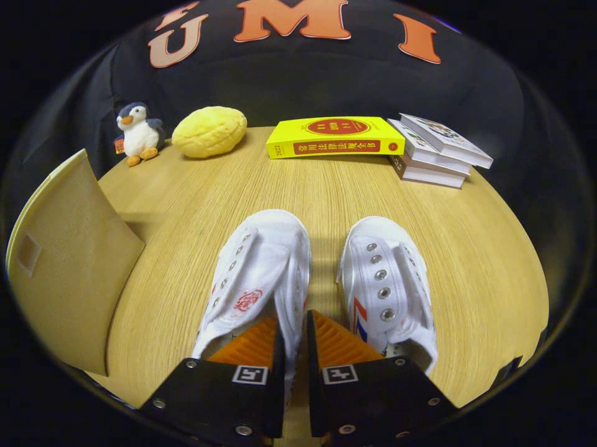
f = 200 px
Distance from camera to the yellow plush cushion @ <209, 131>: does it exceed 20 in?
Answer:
No
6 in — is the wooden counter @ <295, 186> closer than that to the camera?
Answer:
No
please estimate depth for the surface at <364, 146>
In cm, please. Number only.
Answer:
35.6
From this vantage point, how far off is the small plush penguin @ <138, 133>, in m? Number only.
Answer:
0.382
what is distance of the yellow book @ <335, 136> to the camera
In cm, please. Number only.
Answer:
35.2
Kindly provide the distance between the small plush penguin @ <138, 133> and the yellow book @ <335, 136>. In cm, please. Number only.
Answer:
52.6
